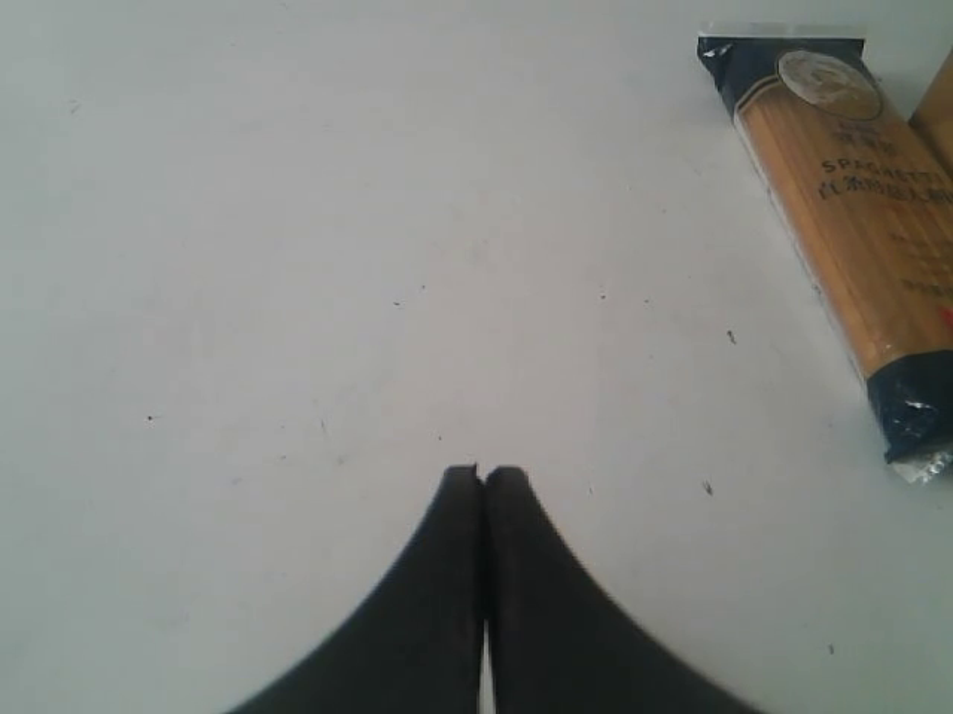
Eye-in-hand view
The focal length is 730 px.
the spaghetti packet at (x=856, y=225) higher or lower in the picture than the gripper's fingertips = higher
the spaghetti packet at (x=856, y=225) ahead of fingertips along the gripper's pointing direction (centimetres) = 20
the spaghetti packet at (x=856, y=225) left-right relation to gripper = right
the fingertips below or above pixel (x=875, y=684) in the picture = above
